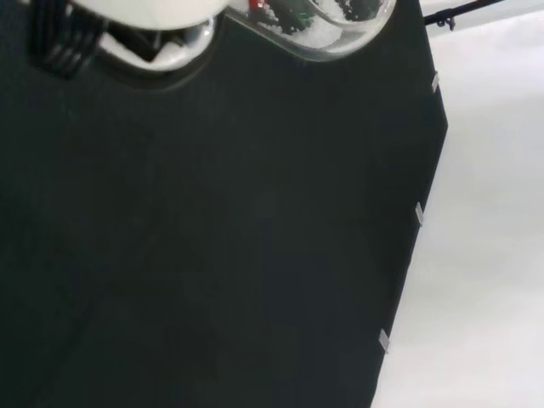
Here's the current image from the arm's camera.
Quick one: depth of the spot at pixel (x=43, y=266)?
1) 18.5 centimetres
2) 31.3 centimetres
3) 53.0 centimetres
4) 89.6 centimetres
2
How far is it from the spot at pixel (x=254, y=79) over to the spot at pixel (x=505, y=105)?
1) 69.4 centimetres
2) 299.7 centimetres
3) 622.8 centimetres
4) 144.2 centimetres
1
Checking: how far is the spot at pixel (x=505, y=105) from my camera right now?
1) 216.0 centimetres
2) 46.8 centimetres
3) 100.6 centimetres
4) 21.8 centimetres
3
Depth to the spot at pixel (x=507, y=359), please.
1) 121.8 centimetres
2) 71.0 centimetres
2
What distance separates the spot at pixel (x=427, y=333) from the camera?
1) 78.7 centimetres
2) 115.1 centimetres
1
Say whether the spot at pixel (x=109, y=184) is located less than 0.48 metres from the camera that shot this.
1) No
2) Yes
2
